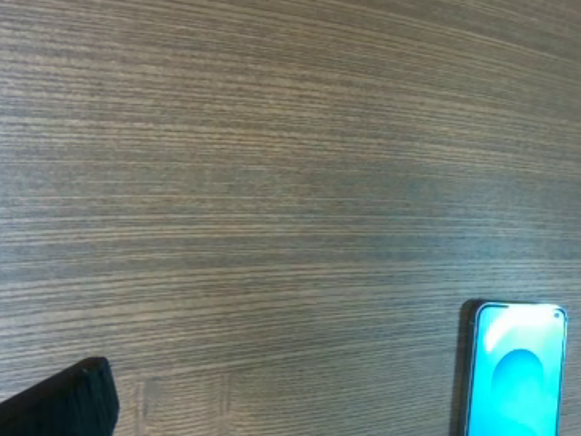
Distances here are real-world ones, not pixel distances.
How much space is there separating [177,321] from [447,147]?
0.172 meters

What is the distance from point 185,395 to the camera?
0.800 ft

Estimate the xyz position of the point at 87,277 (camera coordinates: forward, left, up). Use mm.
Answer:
(232, 85, -25)

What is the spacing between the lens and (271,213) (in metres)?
0.256

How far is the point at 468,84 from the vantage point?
29.0cm

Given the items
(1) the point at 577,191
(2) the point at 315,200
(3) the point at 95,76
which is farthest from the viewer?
(1) the point at 577,191

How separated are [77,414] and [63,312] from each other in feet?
0.501

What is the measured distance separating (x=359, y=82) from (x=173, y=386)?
17.5 cm

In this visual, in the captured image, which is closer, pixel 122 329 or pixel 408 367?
pixel 122 329

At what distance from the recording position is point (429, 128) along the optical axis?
28.2 cm

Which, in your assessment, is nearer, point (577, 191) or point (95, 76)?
point (95, 76)

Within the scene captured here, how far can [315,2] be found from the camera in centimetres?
26.2

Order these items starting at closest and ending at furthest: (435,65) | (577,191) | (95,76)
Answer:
(95,76)
(435,65)
(577,191)

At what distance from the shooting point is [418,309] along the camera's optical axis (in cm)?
27.9

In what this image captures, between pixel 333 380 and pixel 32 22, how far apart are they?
21.2 cm

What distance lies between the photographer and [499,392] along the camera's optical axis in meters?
0.286

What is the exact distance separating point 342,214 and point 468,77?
116mm

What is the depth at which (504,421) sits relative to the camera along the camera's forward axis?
28.7 centimetres

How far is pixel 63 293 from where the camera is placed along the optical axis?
0.754 feet

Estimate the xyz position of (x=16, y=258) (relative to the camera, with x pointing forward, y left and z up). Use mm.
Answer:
(225, 109, -16)

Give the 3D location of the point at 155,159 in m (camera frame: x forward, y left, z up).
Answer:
(0.240, 0.059, 0.026)

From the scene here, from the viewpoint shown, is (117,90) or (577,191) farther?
(577,191)

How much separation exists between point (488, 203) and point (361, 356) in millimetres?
118
